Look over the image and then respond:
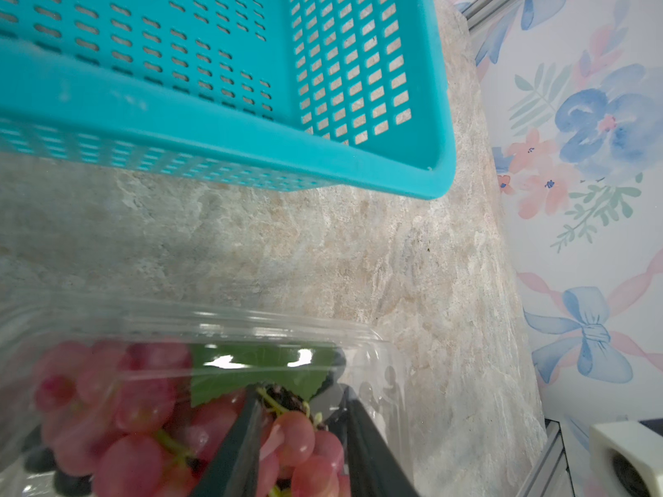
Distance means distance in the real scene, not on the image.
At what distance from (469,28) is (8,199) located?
2.408 feet

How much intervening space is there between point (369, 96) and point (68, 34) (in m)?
0.163

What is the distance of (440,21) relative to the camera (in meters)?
0.460

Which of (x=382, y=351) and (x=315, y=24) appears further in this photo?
(x=382, y=351)

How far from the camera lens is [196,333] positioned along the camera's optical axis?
15.0cm

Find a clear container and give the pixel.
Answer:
[171, 319]

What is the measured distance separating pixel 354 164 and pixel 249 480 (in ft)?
0.319

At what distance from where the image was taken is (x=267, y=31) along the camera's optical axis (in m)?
0.216

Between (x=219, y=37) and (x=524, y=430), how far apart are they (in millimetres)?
576

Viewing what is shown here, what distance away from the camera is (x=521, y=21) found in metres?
0.541

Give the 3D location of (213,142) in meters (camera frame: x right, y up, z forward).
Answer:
(-0.029, 0.024, 0.065)

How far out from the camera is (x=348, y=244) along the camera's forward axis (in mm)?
243

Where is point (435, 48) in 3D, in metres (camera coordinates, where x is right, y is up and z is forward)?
(0.057, 0.105, 0.164)

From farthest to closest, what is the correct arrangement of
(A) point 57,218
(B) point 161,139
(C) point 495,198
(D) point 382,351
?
(C) point 495,198
(D) point 382,351
(A) point 57,218
(B) point 161,139

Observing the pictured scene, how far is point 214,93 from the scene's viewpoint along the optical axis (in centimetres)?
17.6

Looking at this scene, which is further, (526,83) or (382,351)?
(526,83)

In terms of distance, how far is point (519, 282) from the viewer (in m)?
0.556

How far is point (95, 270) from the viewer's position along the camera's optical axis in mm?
124
